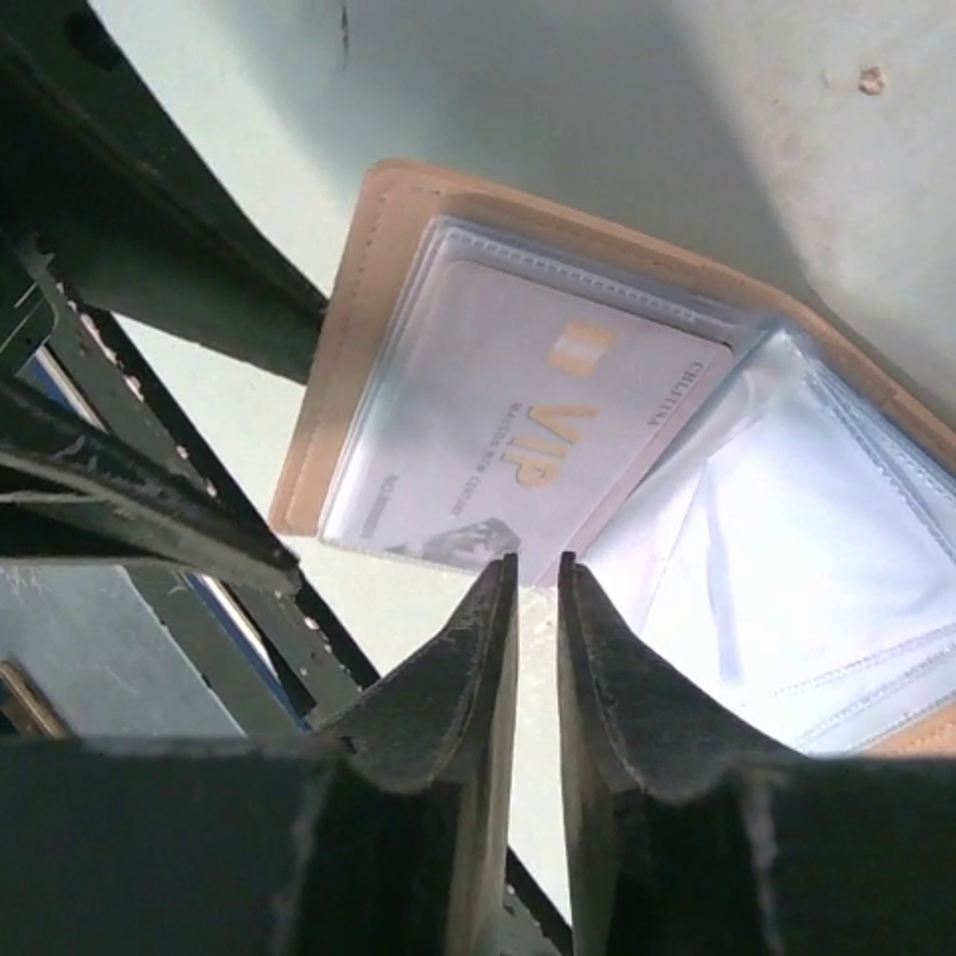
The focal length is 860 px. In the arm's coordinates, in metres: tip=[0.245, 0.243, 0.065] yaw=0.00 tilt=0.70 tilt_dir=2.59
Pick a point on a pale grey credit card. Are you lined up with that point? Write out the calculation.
Pale grey credit card: at (540, 389)
Spot straight below the gripper: (655, 473)
Offset right in the picture: about -0.016 m
Offset up in the picture: about 0.022 m
Picture right, in the arm's axes = (cos(yaw), sin(yaw)) = (cos(0.00), sin(0.00)) = (1.000, 0.000)
Picture up, in the arm's axes = (-sin(yaw), cos(yaw)) = (0.000, 1.000)
Move = offset right * picture right + offset up * picture up = -0.016 * (1.000, 0.000) + 0.022 * (0.000, 1.000) = (-0.016, 0.022) m
Target = tip + move = (0.245, 0.243) + (-0.016, 0.022) = (0.229, 0.265) m
Distance to move = sqrt((-0.016)^2 + 0.022^2) = 0.027 m
Lined up (within 0.02 m)? 0.027 >= 0.02, so no
